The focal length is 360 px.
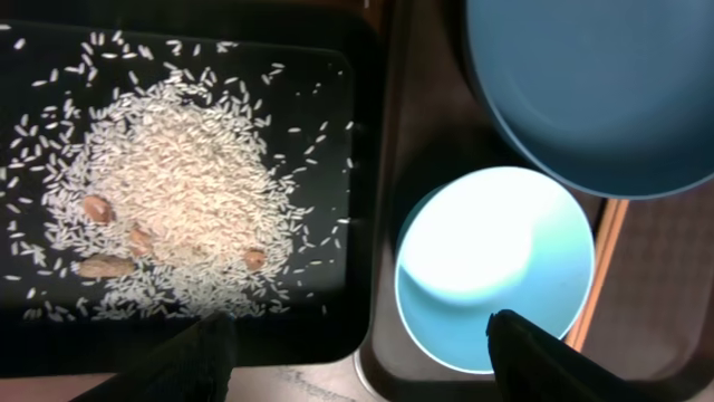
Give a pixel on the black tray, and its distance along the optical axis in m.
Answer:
(359, 223), 0.224 m

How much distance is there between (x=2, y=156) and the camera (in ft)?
0.63

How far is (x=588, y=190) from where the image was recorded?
0.654 ft

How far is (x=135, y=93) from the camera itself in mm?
199

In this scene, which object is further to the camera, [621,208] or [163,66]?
[621,208]

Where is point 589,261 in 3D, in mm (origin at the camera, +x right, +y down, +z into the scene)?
(136, 35, 212)

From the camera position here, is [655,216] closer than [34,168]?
No

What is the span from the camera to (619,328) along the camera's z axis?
277 mm

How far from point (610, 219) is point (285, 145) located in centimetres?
23.3

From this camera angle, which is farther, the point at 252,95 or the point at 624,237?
the point at 624,237

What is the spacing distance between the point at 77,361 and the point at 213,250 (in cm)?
8.5

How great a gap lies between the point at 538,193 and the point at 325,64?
0.489 ft

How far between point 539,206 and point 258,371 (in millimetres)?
211

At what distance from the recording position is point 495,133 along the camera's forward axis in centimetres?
23.8

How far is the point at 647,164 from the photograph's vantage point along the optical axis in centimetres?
22.3

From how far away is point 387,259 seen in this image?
239mm

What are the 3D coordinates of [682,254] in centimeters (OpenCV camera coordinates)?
(24.9, 4.0, 27.7)

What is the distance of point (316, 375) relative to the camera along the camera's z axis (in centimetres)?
24.5
